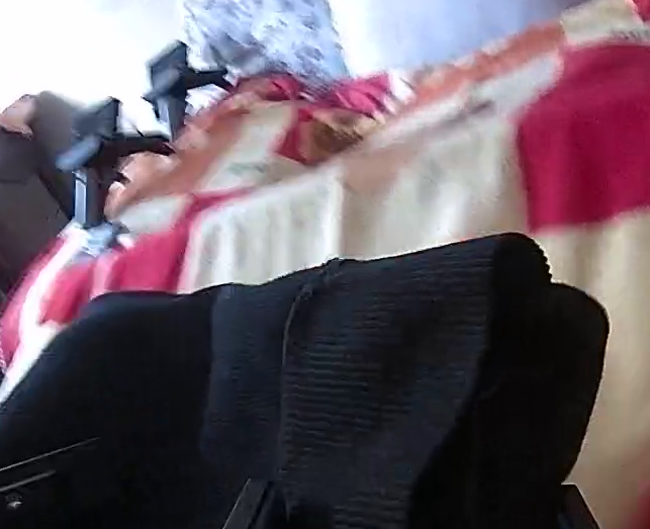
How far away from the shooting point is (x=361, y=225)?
1.128 ft

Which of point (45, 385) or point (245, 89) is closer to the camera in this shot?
point (45, 385)

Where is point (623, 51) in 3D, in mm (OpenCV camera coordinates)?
(226, -174, 428)

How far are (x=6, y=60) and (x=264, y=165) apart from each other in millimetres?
1525

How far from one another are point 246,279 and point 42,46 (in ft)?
5.58

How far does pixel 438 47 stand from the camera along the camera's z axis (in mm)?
753

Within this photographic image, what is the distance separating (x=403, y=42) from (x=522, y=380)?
753mm

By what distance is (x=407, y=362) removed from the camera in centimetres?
11.2

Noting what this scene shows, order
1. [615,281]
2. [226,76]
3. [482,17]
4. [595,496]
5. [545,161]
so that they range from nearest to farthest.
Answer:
[595,496]
[615,281]
[545,161]
[482,17]
[226,76]

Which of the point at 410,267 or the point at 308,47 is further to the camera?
the point at 308,47

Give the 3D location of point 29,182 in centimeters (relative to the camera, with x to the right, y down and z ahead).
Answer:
(-102.2, -30.0, 196.9)

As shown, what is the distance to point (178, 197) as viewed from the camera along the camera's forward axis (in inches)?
31.16

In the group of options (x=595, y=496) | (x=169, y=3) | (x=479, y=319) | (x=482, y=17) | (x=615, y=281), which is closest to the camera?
(x=479, y=319)

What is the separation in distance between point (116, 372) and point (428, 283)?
0.12m

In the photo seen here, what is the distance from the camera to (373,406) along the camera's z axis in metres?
0.11

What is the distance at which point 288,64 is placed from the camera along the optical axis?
102.5 cm

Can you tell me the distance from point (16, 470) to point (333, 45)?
89.6 centimetres

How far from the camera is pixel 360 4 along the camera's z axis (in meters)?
0.83

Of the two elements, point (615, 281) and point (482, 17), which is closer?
point (615, 281)

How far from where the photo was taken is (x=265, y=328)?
0.16 meters

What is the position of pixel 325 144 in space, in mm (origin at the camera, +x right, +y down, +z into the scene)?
(-2, -157, 806)

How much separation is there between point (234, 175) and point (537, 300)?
696mm

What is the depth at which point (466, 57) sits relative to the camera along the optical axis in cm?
72.5
